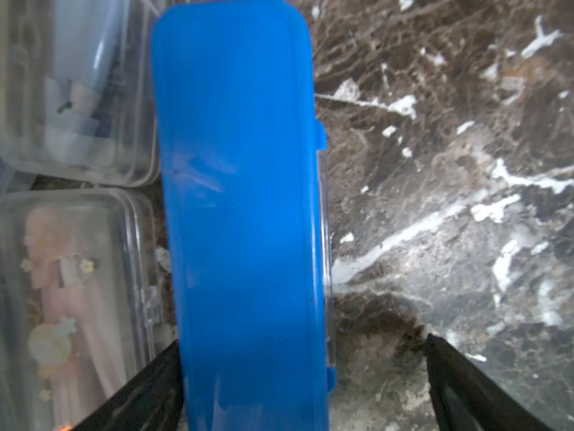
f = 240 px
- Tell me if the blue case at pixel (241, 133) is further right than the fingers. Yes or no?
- no
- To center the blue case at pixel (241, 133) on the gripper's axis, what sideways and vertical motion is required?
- 2.0 centimeters to the left; 7.6 centimeters up
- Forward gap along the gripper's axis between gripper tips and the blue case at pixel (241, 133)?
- 1.3 centimeters
